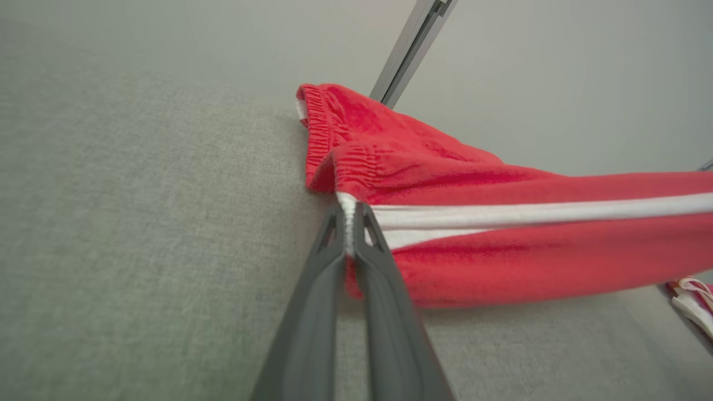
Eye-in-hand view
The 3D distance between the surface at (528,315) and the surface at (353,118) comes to 184 mm.
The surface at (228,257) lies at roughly 121 mm from the camera.
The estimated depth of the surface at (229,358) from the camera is 95 mm.
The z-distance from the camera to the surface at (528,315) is 172 mm.
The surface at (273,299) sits 115 mm from the camera.
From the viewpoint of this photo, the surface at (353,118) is 216 mm away.
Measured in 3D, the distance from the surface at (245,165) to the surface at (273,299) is 88 mm.
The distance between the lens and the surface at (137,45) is 445 mm.
